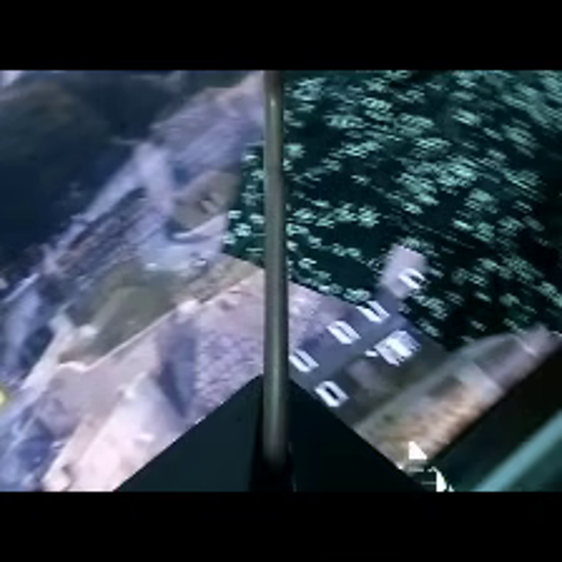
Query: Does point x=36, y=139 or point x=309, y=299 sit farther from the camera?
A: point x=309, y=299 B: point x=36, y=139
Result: B
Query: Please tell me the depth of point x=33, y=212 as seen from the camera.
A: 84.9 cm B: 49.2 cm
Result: B
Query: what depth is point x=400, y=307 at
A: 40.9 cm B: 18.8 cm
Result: A
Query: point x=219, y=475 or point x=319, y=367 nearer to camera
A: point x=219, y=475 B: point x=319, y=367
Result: A
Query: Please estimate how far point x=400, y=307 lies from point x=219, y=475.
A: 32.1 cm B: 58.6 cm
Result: A
